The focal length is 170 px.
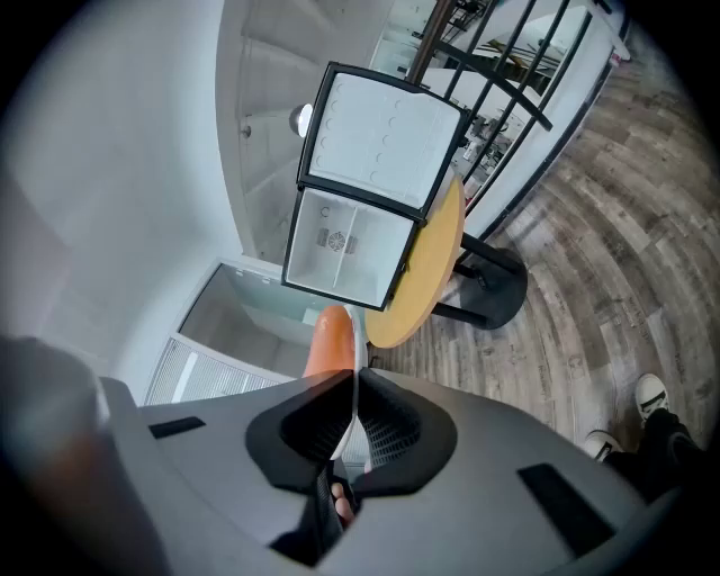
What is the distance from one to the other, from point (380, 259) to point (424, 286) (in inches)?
15.22

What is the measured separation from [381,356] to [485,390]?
70.35 inches

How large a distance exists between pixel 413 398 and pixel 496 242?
139.4 cm

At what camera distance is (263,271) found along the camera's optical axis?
1693 millimetres

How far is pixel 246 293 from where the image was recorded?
1.953 meters

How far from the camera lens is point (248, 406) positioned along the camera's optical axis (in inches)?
2.13

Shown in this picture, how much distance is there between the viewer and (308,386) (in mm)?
79

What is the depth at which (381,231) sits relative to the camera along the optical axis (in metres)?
0.796

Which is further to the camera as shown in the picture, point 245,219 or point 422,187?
point 245,219

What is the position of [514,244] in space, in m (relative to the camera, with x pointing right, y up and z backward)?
(1.001, 0.264, -0.845)

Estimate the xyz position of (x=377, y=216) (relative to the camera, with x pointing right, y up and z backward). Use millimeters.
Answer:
(90, 330, -770)

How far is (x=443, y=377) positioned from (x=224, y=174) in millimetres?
2377

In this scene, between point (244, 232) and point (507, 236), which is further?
point (244, 232)

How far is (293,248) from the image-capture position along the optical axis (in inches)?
24.13

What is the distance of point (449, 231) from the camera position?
0.431 metres

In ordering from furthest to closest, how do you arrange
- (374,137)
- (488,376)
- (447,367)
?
1. (447,367)
2. (488,376)
3. (374,137)

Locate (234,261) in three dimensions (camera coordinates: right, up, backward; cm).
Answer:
(-137.7, 27.1, -163.8)

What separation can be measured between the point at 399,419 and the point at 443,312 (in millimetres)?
978

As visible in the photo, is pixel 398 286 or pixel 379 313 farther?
pixel 379 313

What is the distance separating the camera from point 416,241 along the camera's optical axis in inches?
24.94

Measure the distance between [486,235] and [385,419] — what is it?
4.829 ft

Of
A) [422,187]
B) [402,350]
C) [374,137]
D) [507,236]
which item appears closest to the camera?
[374,137]

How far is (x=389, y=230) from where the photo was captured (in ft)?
2.597
